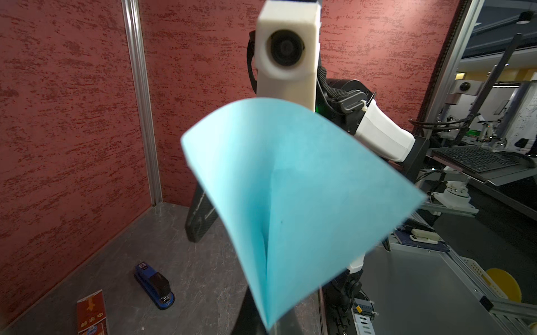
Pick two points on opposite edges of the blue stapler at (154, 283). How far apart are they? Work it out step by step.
True size: about 15.0 cm
Opposite edges: (139, 263), (171, 305)
Size in pixels = sqrt((171 - 139)^2 + (305 - 263)^2) = 53 px
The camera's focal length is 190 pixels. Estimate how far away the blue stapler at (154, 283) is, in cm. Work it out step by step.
Distance = focal length * true size / size in pixels = 190 * 15.0 / 53 = 53.8 cm
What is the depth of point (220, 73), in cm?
68.6
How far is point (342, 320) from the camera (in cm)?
48.9
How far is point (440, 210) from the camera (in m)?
1.064
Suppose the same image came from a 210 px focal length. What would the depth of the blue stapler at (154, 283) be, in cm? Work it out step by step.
Distance = focal length * true size / size in pixels = 210 * 15.0 / 53 = 59.4 cm
